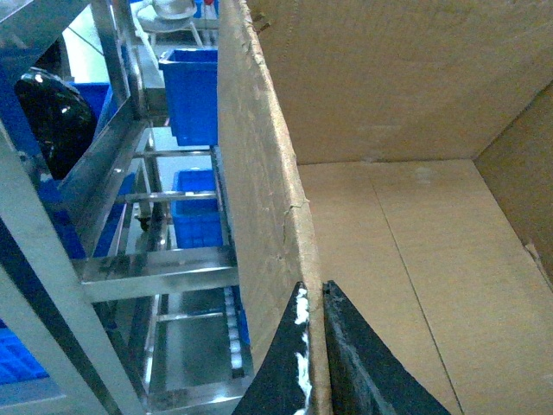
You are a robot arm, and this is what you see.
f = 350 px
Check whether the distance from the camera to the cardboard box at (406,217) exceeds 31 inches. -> No
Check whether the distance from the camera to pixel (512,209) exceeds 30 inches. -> No
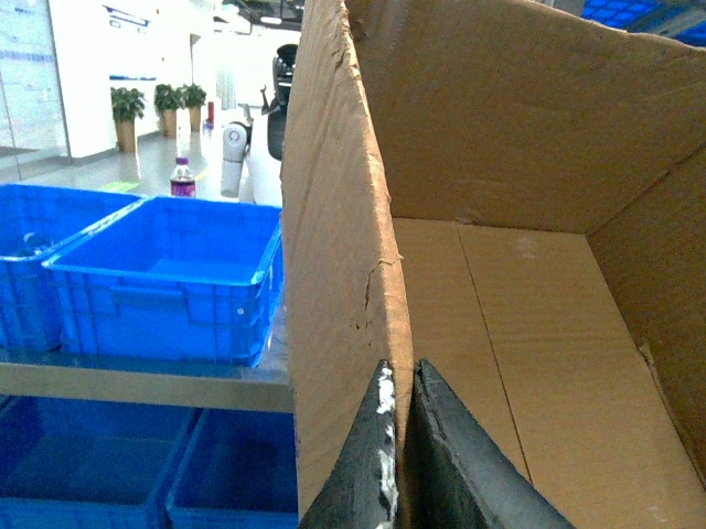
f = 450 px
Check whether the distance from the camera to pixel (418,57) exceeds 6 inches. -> Yes
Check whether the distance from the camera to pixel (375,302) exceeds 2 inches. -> Yes
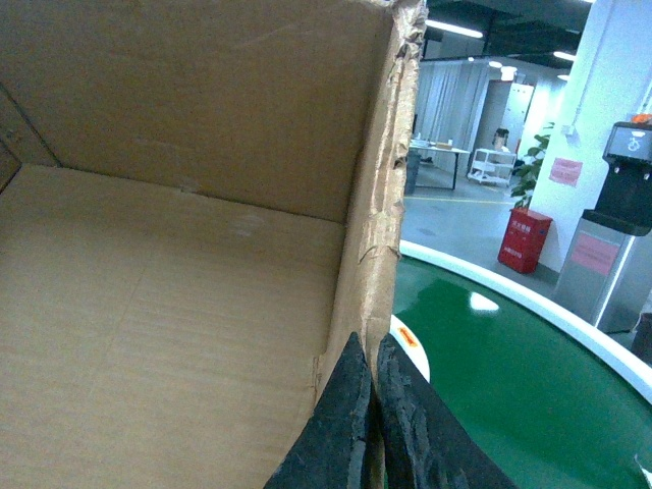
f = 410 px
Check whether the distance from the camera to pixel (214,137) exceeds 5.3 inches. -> Yes
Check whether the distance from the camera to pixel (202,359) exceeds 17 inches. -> No
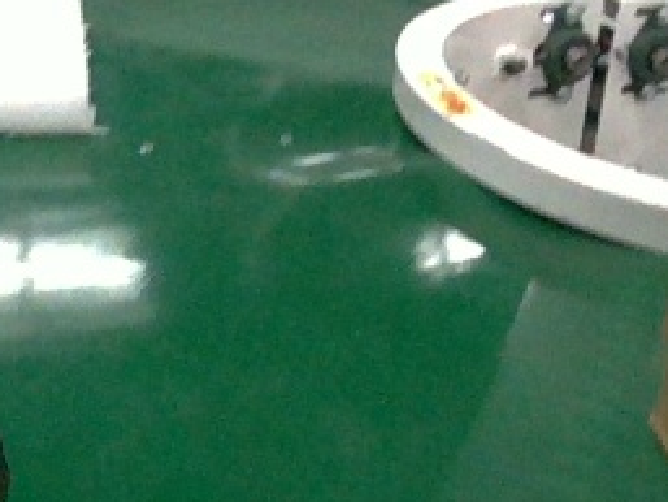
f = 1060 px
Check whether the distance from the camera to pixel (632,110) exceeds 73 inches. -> No
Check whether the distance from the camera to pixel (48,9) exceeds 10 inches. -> Yes
